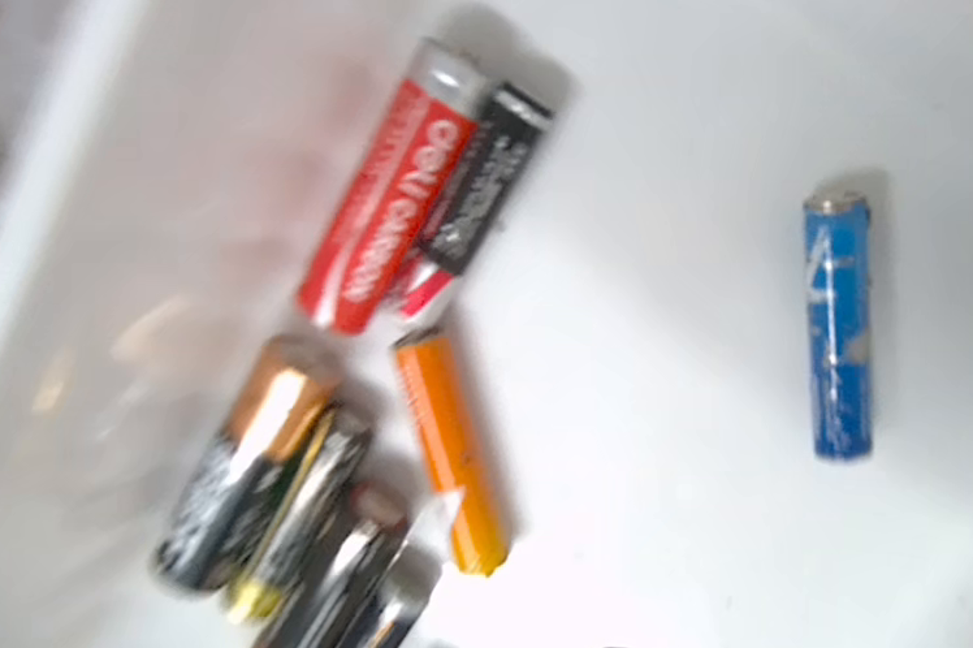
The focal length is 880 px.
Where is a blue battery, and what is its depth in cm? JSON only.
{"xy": [839, 211], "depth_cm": 14.6}
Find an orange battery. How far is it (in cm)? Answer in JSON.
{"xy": [423, 353], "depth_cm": 15.6}
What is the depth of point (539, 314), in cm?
16.0
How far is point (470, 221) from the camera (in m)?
0.149
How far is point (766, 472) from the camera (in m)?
0.163
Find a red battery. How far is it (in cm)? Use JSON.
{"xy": [423, 130], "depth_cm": 14.3}
